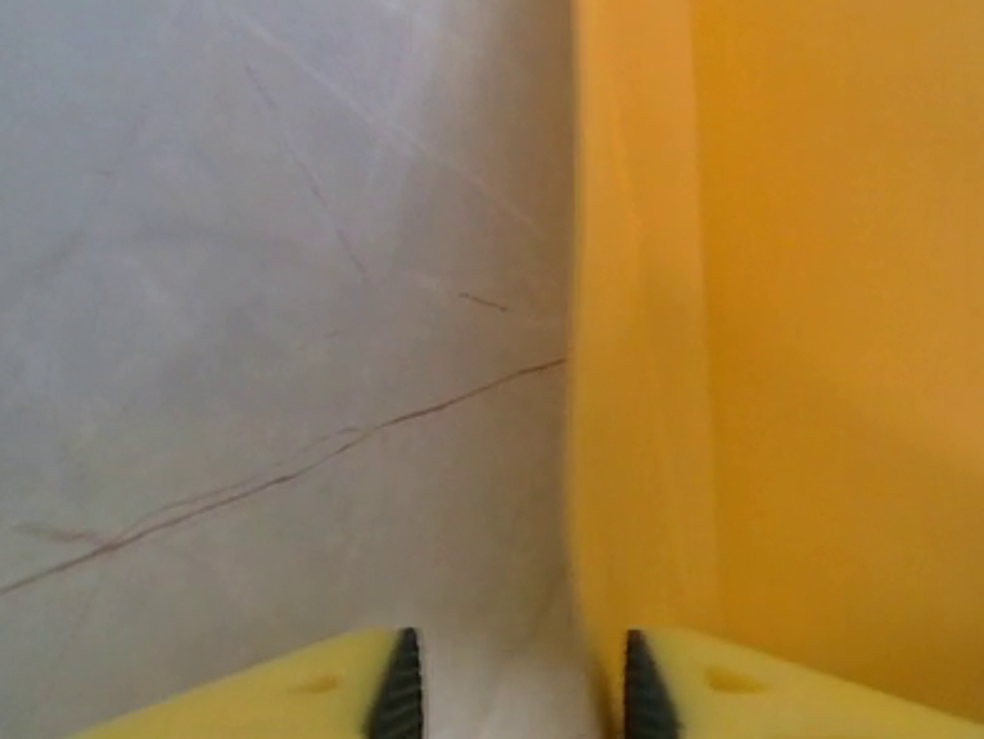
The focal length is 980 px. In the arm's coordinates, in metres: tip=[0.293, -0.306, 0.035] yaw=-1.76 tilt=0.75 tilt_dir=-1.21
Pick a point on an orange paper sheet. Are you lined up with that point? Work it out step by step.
Orange paper sheet: at (950, 234)
Going straight down, the gripper lands at: (424, 624)
Error right in the image ≈ 0.066 m
Error up in the image ≈ 0.042 m
Image right, in the arm's axes = (cos(yaw), sin(yaw)) = (cos(-1.76), sin(-1.76)) = (-0.188, -0.982)
Image up, in the arm's axes = (-sin(yaw), cos(yaw)) = (0.982, -0.188)
Move = error right × image right + error up × image up = 0.066 × (-0.188, -0.982) + 0.042 × (0.982, -0.188) = (0.029, -0.073) m
Target = tip + move = (0.293, -0.306) + (0.029, -0.073) = (0.322, -0.379) m
Length of the move = √(0.029² + (-0.073)²) = 0.079 m
Lined up (within 0.02 m)? 0.079 ≥ 0.02, so no
